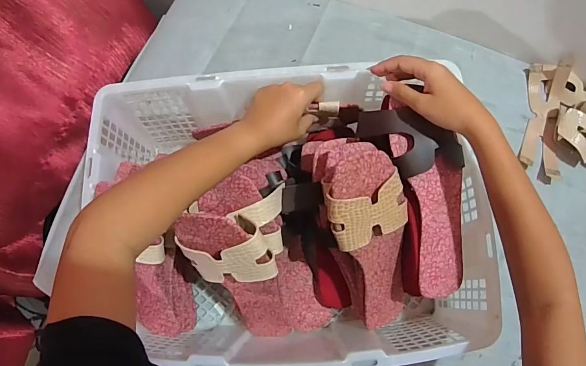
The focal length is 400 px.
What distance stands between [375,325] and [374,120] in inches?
9.99

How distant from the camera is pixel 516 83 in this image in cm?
60.0

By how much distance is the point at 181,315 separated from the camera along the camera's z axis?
510mm

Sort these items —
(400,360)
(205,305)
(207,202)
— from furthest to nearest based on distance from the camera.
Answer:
(205,305) > (207,202) > (400,360)

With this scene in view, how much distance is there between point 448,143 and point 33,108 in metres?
0.661

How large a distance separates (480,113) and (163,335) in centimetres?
47.4

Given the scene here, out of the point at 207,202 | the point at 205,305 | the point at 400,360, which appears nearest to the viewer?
the point at 400,360

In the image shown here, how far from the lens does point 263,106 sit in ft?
1.438

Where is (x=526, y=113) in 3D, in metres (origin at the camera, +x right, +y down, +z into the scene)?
(0.402, -0.104, 0.594)

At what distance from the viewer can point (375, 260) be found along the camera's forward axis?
0.435 m

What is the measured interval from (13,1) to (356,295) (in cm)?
69.9

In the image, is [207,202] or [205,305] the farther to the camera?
[205,305]

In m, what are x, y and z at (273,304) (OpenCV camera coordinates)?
(-0.022, 0.144, 0.458)

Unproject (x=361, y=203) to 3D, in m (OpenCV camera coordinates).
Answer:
(0.066, 0.021, 0.382)

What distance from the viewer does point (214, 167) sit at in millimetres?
384

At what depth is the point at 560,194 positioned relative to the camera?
557 mm

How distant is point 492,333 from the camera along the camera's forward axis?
373 mm

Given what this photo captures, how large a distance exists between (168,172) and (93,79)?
472 millimetres

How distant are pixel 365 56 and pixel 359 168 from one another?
13.20 inches

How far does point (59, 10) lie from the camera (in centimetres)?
57.4

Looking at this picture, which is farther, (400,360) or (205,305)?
(205,305)

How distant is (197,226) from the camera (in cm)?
37.1
